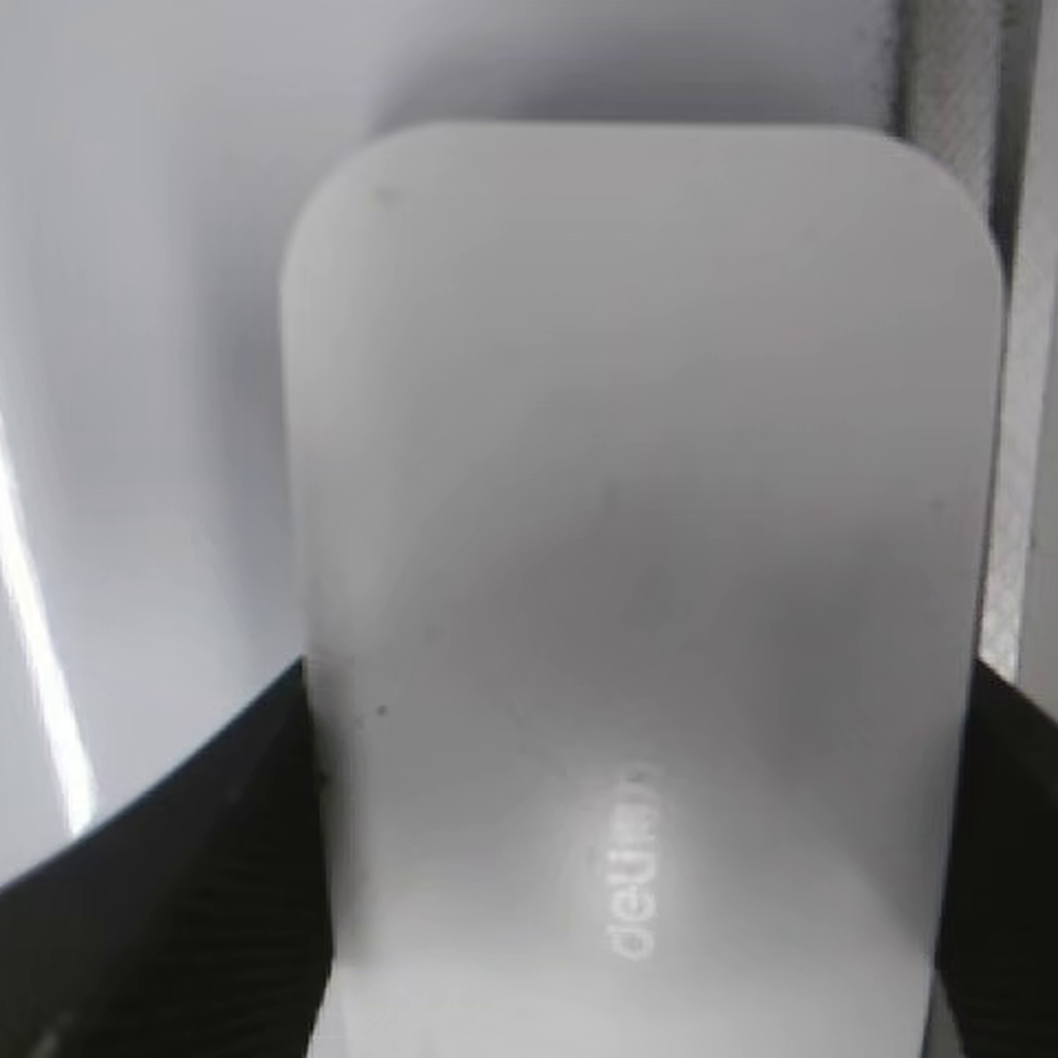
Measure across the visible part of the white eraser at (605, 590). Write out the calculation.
Actual span ~ 6.1 cm
Edges: (307, 590), (975, 590)
Apparent span = 975 - 307 = 668 px
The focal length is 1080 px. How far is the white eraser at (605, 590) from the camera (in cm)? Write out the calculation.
Depth = focal length * actual span / apparent span = 1080 * 6.1 / 668 = 9.9 cm
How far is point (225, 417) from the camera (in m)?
0.135
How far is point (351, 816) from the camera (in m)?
0.103
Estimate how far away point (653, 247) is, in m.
0.089
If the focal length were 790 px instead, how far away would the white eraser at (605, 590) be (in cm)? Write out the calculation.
Depth = focal length * actual span / apparent span = 790 * 6.1 / 668 = 7.2 cm
